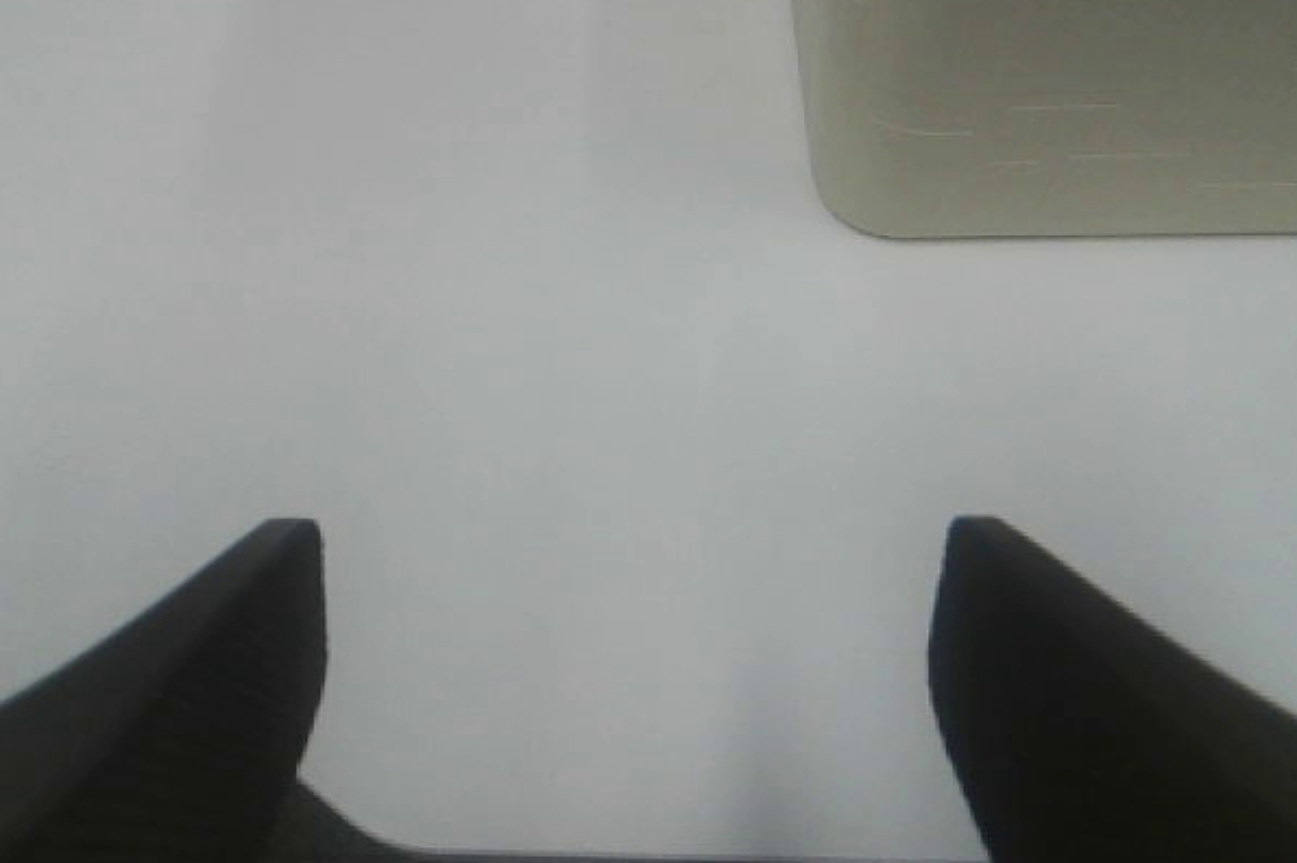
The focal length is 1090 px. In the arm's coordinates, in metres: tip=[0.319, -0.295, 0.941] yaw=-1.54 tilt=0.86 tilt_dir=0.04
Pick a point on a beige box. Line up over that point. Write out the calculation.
Beige box: pixel (1043, 25)
Where the gripper would land: (610, 789)
Gap right in the image ~ 0.121 m
Gap up in the image ~ 0.191 m
Image right, in the arm's axes = (cos(yaw), sin(yaw)) = (cos(-1.54), sin(-1.54)) = (0.031, -1.000)
Image up, in the arm's axes = (-sin(yaw), cos(yaw)) = (1.000, 0.031)
Move = gap right * image right + gap up * image up = 0.121 * (0.031, -1.000) + 0.191 * (1.000, 0.031) = (0.195, -0.115) m
New position = tip + move = (0.319, -0.295) + (0.195, -0.115) = (0.514, -0.410) m
Length of the move = sqrt(0.195**2 + (-0.115)**2) = 0.226 m
Lined up already (within 0.02 m)? 0.226 >= 0.02, so no
